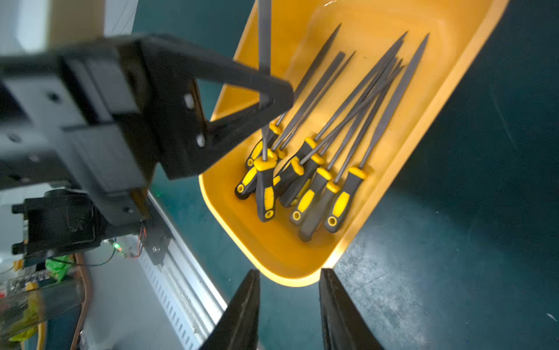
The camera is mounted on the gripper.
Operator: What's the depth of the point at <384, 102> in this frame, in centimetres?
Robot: around 17.7 cm
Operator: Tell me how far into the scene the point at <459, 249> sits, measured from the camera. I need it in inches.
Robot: around 5.8 in
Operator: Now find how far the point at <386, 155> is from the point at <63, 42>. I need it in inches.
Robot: around 8.1 in
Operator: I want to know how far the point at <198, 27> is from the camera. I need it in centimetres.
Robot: around 32.3 cm
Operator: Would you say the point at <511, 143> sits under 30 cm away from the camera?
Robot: yes
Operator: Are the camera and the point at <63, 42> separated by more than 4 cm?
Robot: yes
